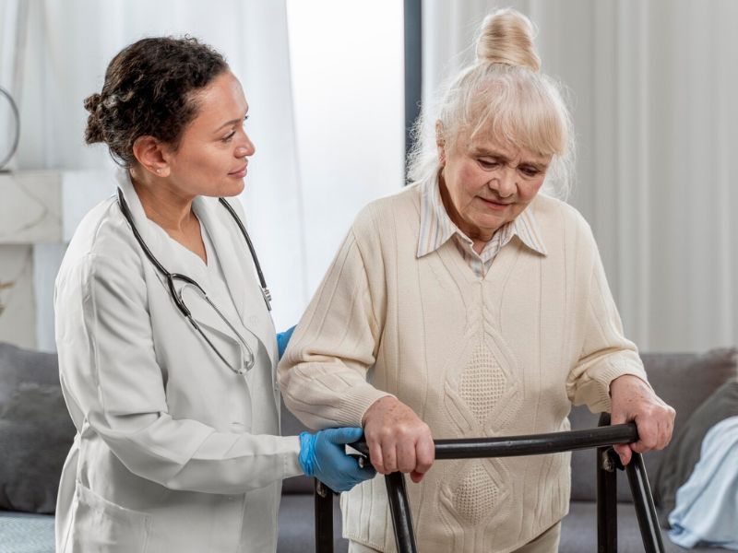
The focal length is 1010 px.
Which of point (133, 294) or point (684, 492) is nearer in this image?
point (133, 294)

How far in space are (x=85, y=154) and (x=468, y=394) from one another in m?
2.91

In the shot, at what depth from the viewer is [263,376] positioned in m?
1.71

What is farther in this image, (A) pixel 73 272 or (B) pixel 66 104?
(B) pixel 66 104

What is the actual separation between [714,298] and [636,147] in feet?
2.16

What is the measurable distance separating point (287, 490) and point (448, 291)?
1.91 metres

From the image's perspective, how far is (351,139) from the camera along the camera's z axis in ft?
13.2

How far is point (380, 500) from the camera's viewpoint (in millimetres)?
1659

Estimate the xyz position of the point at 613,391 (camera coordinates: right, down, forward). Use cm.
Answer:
(38, 18, 158)

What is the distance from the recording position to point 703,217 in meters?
3.93

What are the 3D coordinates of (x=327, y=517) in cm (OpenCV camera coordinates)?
(-6, 34, 141)

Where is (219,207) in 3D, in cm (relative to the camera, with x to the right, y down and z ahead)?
(-27, -12, 184)

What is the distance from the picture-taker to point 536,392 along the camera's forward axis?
163 cm

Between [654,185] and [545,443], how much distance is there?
2.87m

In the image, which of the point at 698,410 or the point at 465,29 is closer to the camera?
the point at 698,410

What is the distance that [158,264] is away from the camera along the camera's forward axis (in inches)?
61.9

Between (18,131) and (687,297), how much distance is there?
2.72m

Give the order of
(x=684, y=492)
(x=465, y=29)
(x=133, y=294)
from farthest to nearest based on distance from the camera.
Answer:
(x=465, y=29), (x=684, y=492), (x=133, y=294)

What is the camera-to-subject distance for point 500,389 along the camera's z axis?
1.61m

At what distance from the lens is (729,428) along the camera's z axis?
2.95 m

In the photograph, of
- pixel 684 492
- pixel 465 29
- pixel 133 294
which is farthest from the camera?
pixel 465 29

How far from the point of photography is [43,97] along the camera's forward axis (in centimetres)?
415

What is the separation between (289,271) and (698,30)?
5.97ft
